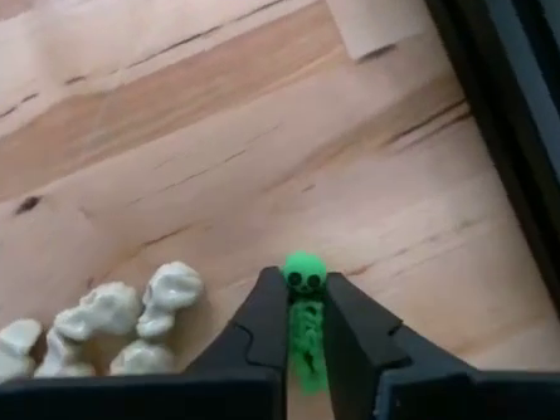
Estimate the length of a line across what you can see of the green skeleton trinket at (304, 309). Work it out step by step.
Physical size ≈ 3.4 cm
Edges: (303, 252), (306, 394)
Size in the image = √((306 - 303)² + (394 - 252)²) = 142 px
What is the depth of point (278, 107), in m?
0.096
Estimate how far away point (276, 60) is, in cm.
9.5
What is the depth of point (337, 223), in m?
0.097
